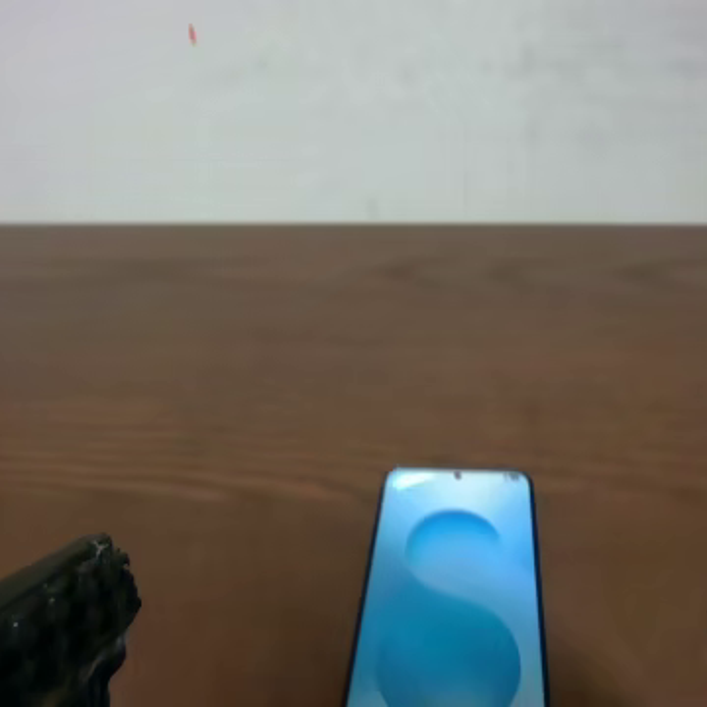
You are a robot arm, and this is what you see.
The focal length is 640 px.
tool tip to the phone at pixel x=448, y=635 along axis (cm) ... 10
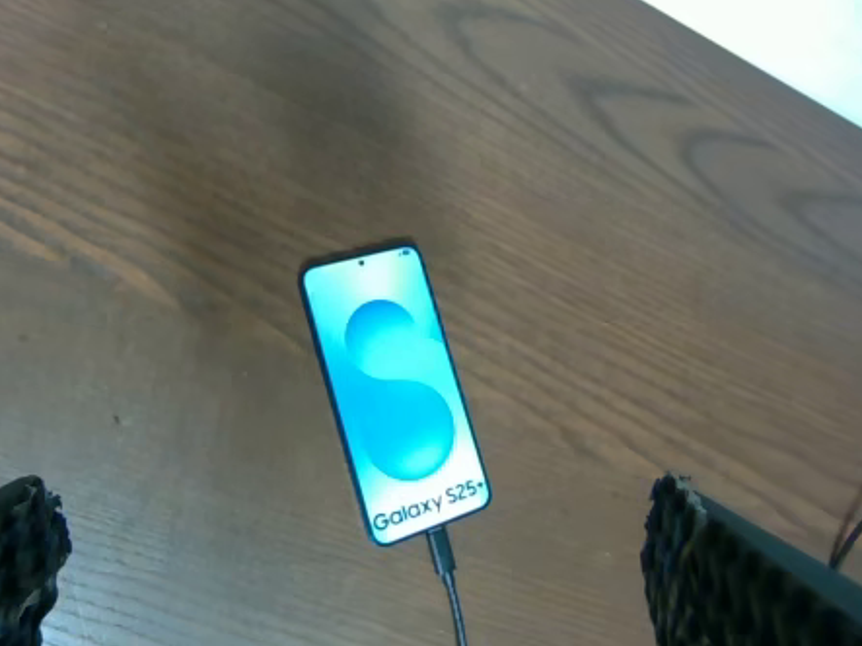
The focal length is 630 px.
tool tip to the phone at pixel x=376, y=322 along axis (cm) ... 25
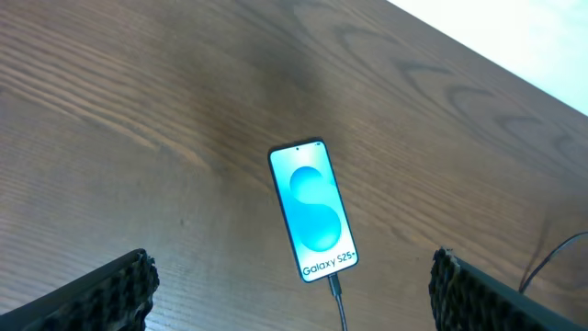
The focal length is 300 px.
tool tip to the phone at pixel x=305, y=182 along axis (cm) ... 24
